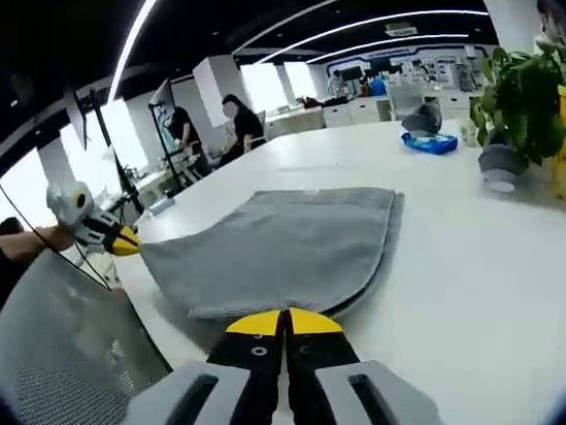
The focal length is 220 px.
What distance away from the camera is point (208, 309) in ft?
0.78

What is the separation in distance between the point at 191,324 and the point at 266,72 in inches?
250.16

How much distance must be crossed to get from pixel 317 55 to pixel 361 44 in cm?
146.5

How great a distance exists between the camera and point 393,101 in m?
2.18

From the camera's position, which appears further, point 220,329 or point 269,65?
point 269,65

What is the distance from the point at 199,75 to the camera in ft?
12.69

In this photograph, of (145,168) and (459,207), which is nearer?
(459,207)

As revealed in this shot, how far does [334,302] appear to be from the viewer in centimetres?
21.1

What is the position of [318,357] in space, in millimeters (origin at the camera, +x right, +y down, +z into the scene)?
(12, 50, 62)

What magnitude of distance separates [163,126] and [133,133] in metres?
2.85

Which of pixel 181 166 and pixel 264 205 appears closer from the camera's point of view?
pixel 264 205

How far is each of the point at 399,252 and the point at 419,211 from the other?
0.10 meters

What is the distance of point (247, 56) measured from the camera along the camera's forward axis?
4.55 m

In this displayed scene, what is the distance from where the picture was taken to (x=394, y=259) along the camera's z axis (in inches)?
9.49

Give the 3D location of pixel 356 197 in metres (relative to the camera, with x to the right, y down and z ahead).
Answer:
(0.140, -0.029, 0.399)

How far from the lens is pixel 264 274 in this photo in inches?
11.21

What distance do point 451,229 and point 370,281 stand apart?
0.482 feet

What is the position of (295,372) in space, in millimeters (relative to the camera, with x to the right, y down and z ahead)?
(4, 52, 57)

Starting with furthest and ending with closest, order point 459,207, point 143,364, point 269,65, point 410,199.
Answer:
1. point 269,65
2. point 410,199
3. point 459,207
4. point 143,364

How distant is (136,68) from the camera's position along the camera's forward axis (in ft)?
8.85

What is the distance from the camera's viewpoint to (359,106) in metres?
2.40

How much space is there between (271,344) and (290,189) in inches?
18.71

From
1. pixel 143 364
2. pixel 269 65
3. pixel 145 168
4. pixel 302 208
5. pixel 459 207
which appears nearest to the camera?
pixel 143 364
